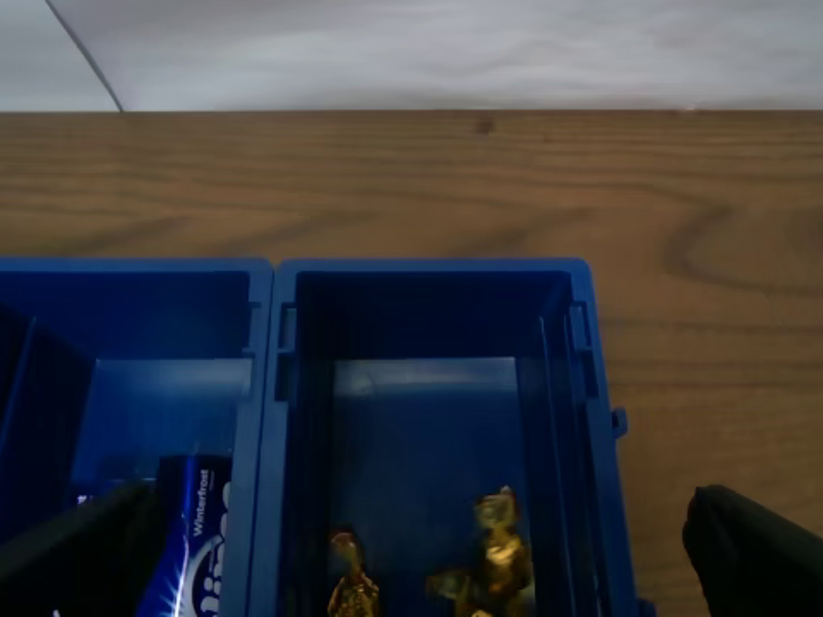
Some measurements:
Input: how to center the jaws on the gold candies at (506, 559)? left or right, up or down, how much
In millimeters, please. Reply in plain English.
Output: It needs 27 millimeters right and 105 millimeters down.
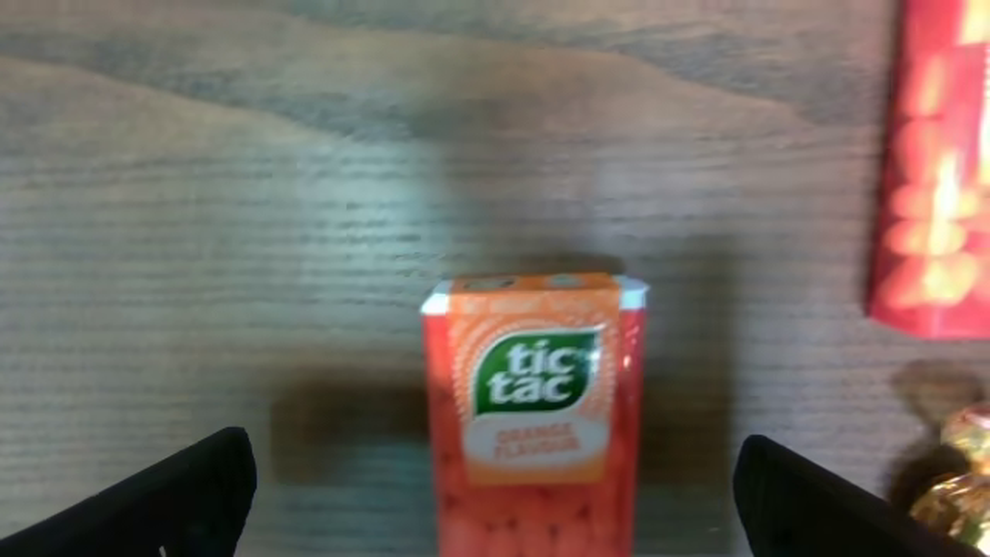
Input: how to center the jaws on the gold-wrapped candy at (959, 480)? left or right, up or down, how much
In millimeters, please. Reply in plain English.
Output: It needs 92 millimeters right and 3 millimeters down.
